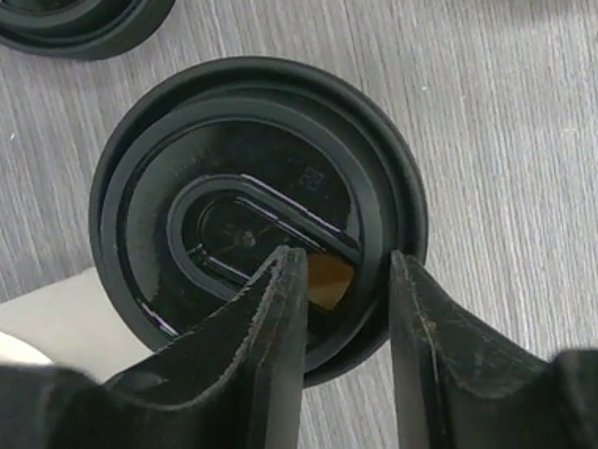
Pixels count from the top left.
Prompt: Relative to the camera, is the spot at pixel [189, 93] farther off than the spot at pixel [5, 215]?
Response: No.

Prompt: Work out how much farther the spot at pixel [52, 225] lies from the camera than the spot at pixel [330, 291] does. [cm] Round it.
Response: Approximately 15 centimeters.

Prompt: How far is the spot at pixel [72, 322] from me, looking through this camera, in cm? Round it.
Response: Approximately 21 centimeters.

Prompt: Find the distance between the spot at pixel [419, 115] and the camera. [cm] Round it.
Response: Approximately 25 centimeters.

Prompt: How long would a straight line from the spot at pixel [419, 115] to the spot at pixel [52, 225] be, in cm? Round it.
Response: Approximately 17 centimeters.

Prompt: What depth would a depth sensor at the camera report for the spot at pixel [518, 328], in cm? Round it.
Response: Approximately 27 centimeters.

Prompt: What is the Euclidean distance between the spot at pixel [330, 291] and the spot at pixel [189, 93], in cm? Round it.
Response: Approximately 6 centimeters.

